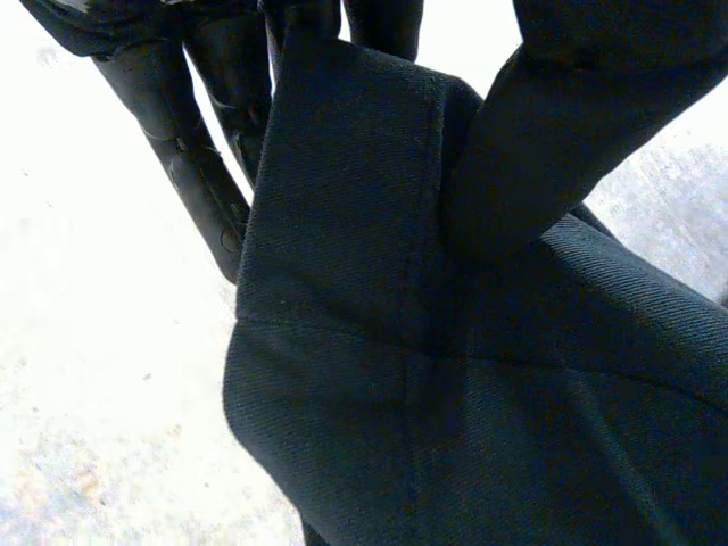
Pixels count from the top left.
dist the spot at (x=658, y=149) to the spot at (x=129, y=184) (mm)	1418
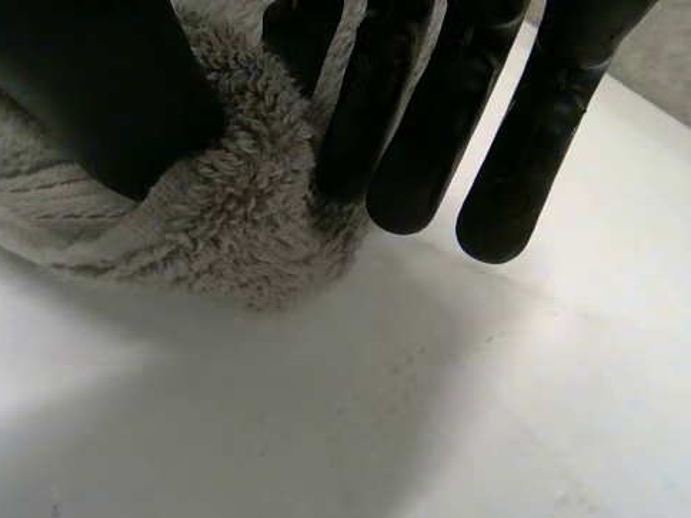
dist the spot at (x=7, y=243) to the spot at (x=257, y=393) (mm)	62
